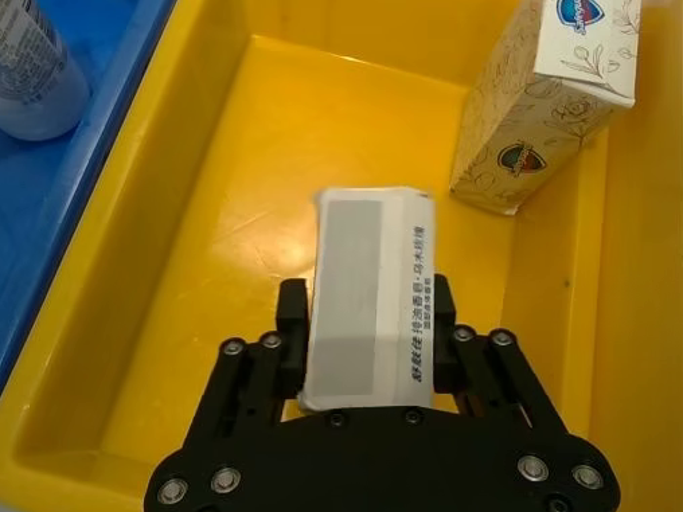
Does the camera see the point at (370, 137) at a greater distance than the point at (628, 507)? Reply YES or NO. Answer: YES
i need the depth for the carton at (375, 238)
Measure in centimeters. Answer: About 15.6 cm
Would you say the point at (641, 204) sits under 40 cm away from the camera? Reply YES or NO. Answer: YES
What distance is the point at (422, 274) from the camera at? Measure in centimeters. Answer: About 15.4 cm
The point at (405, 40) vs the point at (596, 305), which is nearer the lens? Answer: The point at (596, 305)
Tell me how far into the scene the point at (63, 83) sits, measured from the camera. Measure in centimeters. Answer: About 23.0 cm
